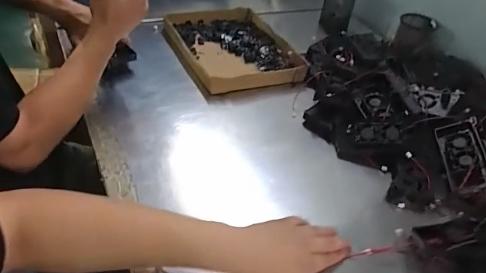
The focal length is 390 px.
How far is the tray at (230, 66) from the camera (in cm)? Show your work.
Edge pixels: (163, 18), (305, 76)
Real span ≈ 34.5 cm
Span in the image = √((305 − 163)² + (76 − 18)²) = 153 px
Depth = focal length × real span ÷ span in the image = 390 × 34.5 ÷ 153 = 87.9 cm
